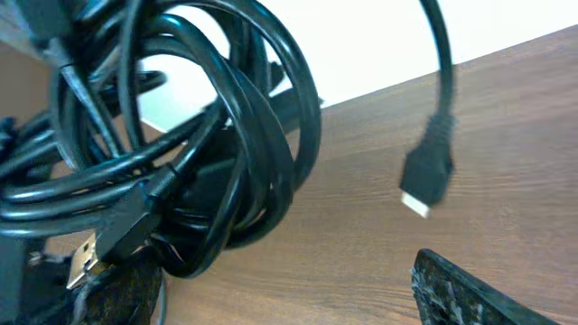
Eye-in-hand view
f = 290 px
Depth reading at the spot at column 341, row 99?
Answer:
0.664 metres.
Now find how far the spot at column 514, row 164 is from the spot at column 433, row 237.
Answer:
0.141 metres.
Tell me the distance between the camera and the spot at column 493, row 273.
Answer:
0.341 metres.
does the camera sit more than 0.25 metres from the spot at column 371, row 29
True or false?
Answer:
True.
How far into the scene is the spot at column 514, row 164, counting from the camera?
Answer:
0.381 metres.
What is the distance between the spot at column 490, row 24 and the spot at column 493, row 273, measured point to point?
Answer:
0.360 metres.
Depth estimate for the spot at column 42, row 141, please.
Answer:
0.117 metres.
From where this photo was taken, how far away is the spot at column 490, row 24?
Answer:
0.441 metres.
